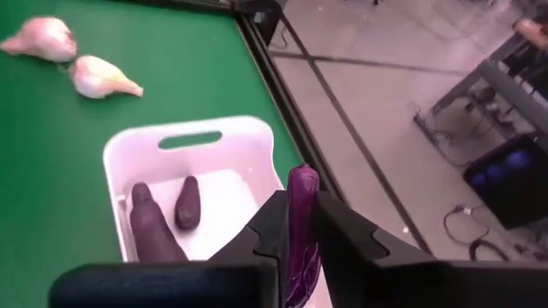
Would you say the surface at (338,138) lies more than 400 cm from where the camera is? no
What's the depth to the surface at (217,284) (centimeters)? 3.5 cm
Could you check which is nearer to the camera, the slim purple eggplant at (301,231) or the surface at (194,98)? the slim purple eggplant at (301,231)
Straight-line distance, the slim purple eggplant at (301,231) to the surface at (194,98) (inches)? 11.7 in
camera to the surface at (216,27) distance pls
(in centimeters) 46.9 cm
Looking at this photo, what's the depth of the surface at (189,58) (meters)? 0.398 m
